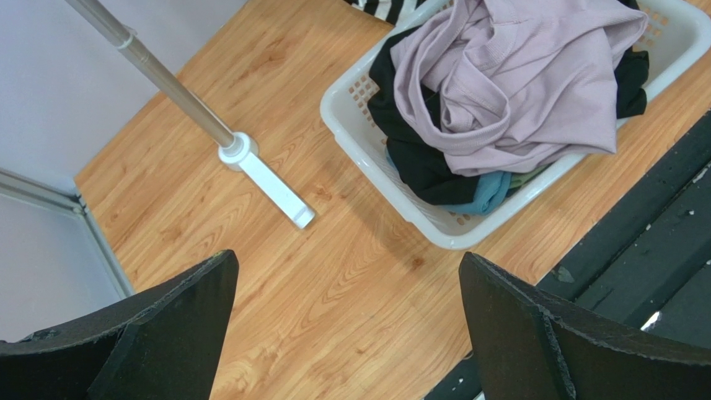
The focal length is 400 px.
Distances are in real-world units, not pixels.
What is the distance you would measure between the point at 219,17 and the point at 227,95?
172 mm

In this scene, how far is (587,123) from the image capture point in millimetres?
368

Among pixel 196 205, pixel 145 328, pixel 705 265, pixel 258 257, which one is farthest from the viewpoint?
pixel 196 205

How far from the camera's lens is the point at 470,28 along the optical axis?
42.4 centimetres

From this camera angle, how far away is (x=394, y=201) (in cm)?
42.7

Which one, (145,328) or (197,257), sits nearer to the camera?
(145,328)

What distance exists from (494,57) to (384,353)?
350 millimetres

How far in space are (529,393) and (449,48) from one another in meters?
0.41

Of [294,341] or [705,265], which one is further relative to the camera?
[294,341]

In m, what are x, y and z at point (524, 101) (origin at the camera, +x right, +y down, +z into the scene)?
(0.169, -0.098, 0.407)

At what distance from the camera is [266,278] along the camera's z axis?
56.5 centimetres

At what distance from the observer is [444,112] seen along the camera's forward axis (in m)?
0.42

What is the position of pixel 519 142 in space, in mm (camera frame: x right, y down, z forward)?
(159, -56, 394)

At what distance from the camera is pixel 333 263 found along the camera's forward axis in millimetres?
542

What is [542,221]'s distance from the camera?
1.574 ft

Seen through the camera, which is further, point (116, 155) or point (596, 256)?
point (116, 155)

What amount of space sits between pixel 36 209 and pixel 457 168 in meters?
0.73

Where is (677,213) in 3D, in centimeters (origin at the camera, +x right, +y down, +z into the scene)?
(35.0, 1.4, 43.8)

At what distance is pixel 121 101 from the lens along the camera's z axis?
0.74 m

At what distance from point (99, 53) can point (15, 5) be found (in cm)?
12.0

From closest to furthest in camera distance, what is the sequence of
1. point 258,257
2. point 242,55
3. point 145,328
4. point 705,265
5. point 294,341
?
point 145,328
point 705,265
point 294,341
point 258,257
point 242,55

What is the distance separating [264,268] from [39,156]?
482 millimetres

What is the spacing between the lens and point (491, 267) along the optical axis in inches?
4.83
